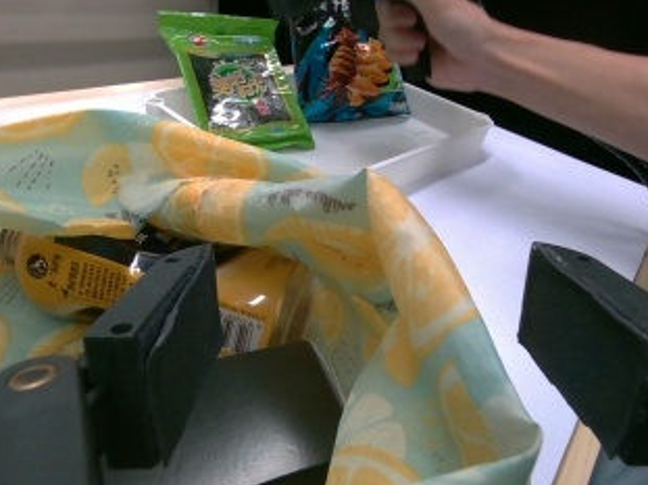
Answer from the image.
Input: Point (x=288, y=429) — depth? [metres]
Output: About 0.140 metres.
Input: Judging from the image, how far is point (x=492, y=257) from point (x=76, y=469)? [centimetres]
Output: About 34.1 centimetres.
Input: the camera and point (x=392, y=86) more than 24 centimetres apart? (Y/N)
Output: Y.
